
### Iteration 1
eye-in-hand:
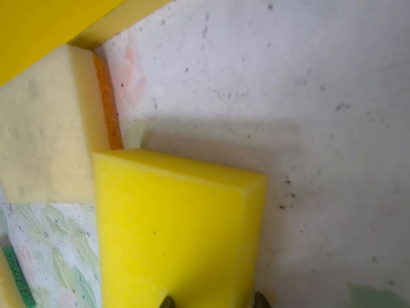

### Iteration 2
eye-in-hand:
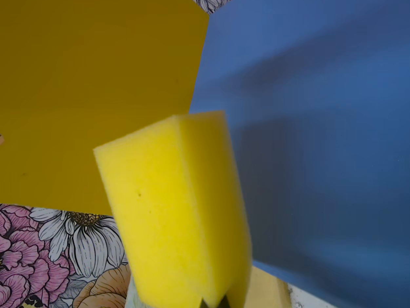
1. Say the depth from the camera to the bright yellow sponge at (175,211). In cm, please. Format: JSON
{"estimate_cm": 7.5}
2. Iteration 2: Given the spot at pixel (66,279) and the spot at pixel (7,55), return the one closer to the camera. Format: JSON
{"estimate": "spot at pixel (7,55)"}
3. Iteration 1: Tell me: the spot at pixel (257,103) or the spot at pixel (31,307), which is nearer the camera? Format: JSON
{"estimate": "spot at pixel (257,103)"}
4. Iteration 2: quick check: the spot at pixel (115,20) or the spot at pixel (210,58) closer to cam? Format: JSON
{"estimate": "spot at pixel (115,20)"}
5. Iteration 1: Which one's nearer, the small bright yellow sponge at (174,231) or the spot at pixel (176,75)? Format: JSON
{"estimate": "small bright yellow sponge at (174,231)"}
